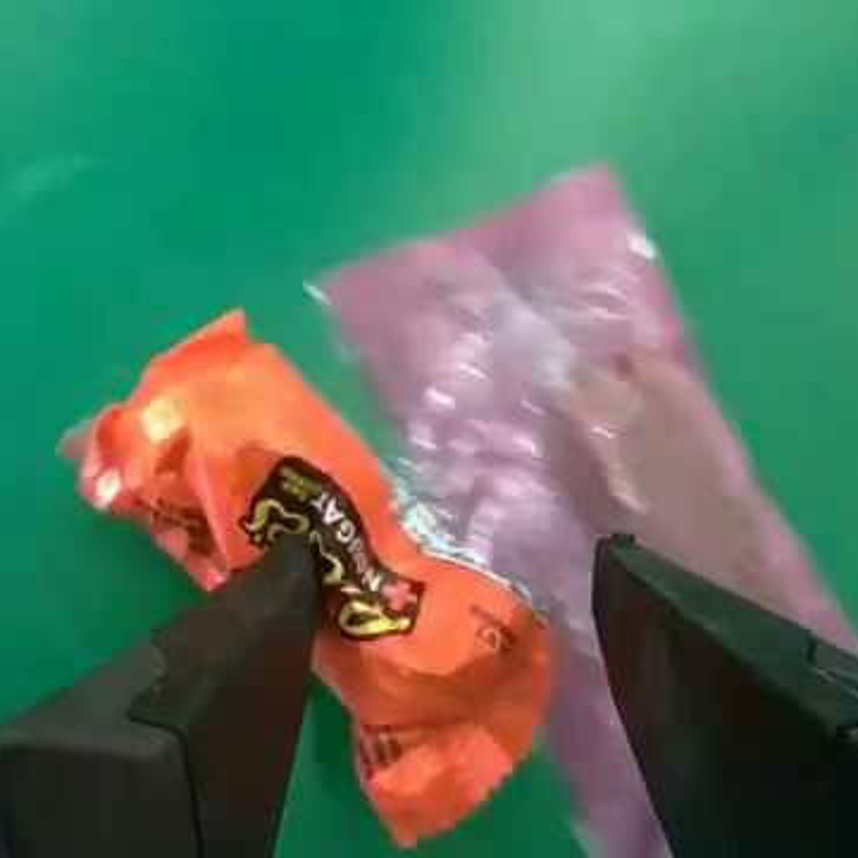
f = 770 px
Question: To drag a cursor across this photo from the orange packet at (227, 461) to the pale pink packet at (513, 332), which way would you move the mouse, right or left?
Answer: right

Question: If you listed the objects in the order a Hebrew reader scans a line, which comes last, the orange packet at (227, 461) or the pale pink packet at (513, 332)?
Answer: the orange packet

Question: If you crop this photo a little at a time from the bottom edge, which of the pale pink packet at (513, 332) or the orange packet at (227, 461) gets cut off first?
Answer: the orange packet

Question: Tearing strips off a print of this image starting at its top, which of the pale pink packet at (513, 332) or the orange packet at (227, 461) is torn away first?
Answer: the pale pink packet

